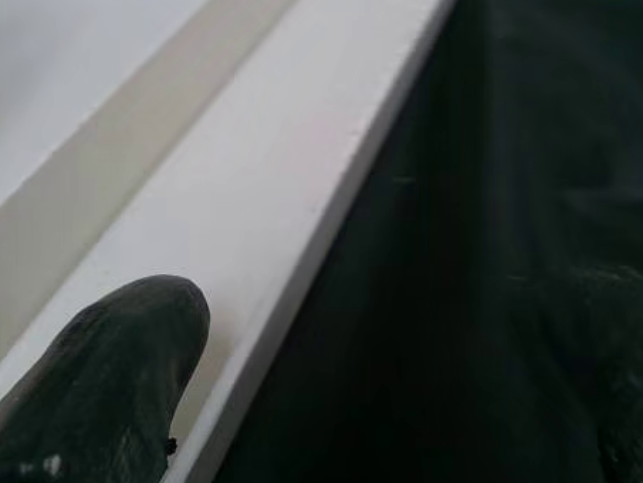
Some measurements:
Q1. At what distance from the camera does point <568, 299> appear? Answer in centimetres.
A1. 8.5

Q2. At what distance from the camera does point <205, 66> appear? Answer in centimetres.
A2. 17.3

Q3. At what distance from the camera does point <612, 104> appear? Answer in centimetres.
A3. 17.3

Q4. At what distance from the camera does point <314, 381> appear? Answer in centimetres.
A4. 11.8

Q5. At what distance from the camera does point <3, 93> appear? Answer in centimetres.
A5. 19.5

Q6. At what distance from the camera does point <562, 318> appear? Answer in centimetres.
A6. 8.6

